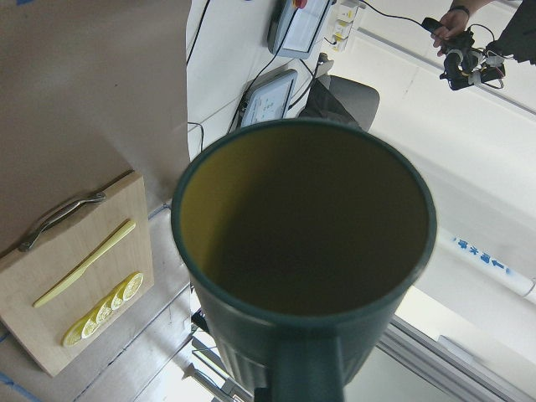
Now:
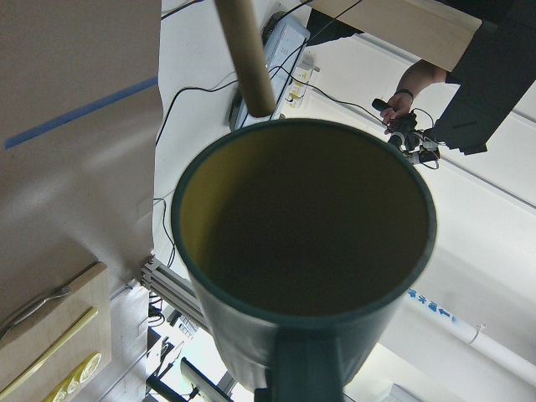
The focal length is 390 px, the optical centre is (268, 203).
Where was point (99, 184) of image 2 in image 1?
[126, 74]
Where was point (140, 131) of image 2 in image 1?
[167, 14]
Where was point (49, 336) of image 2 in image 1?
[88, 243]
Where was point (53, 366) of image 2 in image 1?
[94, 278]
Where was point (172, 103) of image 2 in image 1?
[205, 7]
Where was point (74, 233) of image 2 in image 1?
[104, 130]
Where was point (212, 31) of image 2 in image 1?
out of view
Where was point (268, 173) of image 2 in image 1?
moved
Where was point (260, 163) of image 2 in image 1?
moved
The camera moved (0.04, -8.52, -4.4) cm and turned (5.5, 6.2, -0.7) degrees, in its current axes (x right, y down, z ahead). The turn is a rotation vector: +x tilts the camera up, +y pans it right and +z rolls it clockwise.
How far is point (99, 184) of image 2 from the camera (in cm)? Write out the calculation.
Match in image 1: (126, 74)
Lens distortion: small
Corrected for the turn = (126, 74) rotated by (-5.5, -6.2, 0.7) degrees = (82, 108)
Shift in y = 108 − 184 = -76 px
Pixels from centre = 108 − 203 = -95 px
Depth = (focal length × move down − pixels from centre × move ahead) ÷ shift = (390 × (-8.52) − (-95) × (-4.4)) ÷ (-76) = (-3322.8 − 418) ÷ (-76) = -3740.8 ÷ (-76) = 49.2 cm
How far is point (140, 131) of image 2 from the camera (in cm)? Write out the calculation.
Match in image 1: (167, 14)
Lens distortion: small
Corrected for the turn = (167, 14) rotated by (-5.5, -6.2, 0.7) degrees = (128, 51)
Shift in y = 51 − 131 = -80 px
Pixels from centre = 51 − 203 = -152 px
Depth = (focal length × move down − pixels from centre × move ahead) ÷ shift = (390 × (-8.52) − (-152) × (-4.4)) ÷ (-80) = (-3322.8 − 668.8) ÷ (-80) = -3991.6 ÷ (-80) = 49.9 cm
